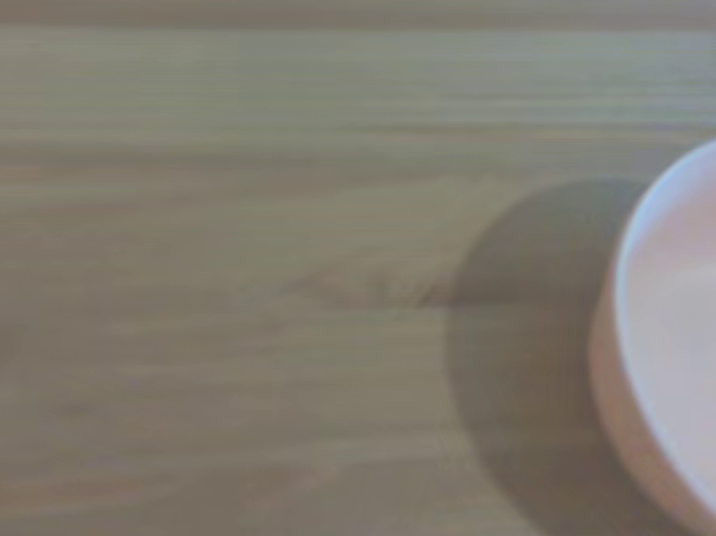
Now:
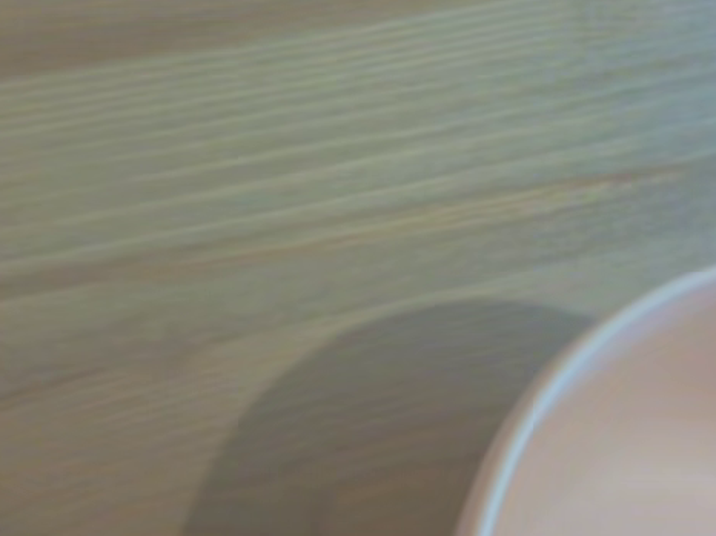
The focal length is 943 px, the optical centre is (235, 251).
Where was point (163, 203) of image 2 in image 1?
[468, 107]
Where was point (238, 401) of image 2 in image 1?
[501, 206]
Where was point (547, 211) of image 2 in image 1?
[683, 146]
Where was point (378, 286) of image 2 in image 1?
[582, 166]
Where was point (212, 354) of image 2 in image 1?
[488, 182]
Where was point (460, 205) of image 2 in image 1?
[632, 134]
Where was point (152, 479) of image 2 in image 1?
[454, 232]
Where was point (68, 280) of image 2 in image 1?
[416, 134]
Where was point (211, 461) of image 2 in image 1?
[484, 230]
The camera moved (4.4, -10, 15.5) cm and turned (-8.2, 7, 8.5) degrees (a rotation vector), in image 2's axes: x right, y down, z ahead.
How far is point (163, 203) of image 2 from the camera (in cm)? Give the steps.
Same point in image 1: (468, 107)
Lens distortion: small
With the camera's turn undone = (468, 107) rotated by (8.2, -7, -8.5) degrees = (321, -55)
Disparity in y = -55 − 203 = -258 px
Pixels from centre = -55 − 251 = -306 px
Depth = (focal length × move down − pixels from centre × move ahead) ÷ disparity = (943 × (-10) − (-306) × 15.5) ÷ (-258) = (-9430 − (-4743)) ÷ (-258) = -4687 ÷ (-258) = 18.2 cm
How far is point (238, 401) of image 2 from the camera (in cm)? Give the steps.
Same point in image 1: (501, 206)
Lens distortion: small
With the camera's turn undone = (501, 206) rotated by (8.2, -7, -8.5) degrees = (365, 42)
Disparity in y = 42 − 401 = -359 px
Pixels from centre = 42 − 251 = -209 px
Depth = (focal length × move down − pixels from centre × move ahead) ÷ disparity = (943 × (-10) − (-209) × 15.5) ÷ (-359) = (-9430 − (-3239.5)) ÷ (-359) = -6190.5 ÷ (-359) = 17.2 cm
